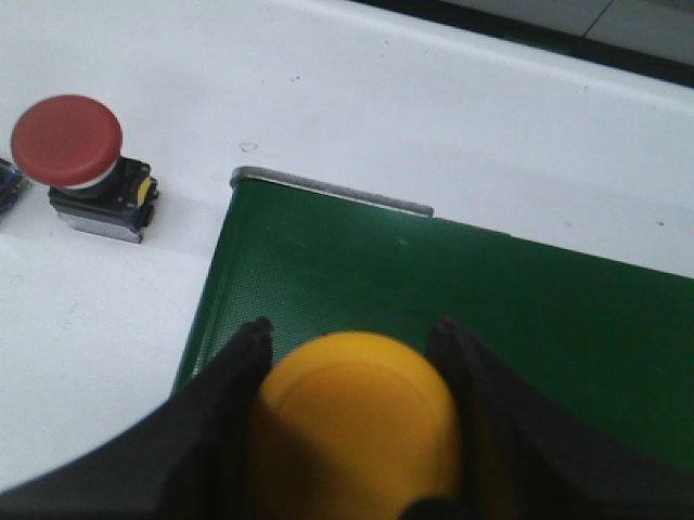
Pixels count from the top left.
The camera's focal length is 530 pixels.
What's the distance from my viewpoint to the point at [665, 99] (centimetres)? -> ~33.6 cm
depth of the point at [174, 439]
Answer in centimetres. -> ~7.5 cm
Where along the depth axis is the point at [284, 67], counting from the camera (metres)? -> ~0.309 m
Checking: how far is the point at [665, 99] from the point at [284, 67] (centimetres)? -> ~23.7 cm
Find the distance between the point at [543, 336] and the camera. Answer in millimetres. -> ~199 mm
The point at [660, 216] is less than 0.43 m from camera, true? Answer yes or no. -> yes
